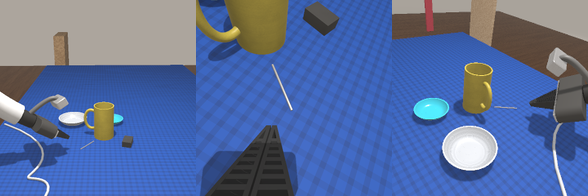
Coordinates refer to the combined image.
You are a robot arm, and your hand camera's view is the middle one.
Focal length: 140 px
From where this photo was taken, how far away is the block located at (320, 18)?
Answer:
Approximately 8.0 inches
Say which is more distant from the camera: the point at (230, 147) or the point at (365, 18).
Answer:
The point at (365, 18)
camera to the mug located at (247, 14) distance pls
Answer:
Approximately 5.4 inches
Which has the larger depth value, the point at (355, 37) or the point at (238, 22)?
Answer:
The point at (355, 37)
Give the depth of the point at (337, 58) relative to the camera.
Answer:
Approximately 7.9 inches
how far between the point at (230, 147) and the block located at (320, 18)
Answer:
Approximately 8.0 inches
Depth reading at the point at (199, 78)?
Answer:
Approximately 6.5 inches
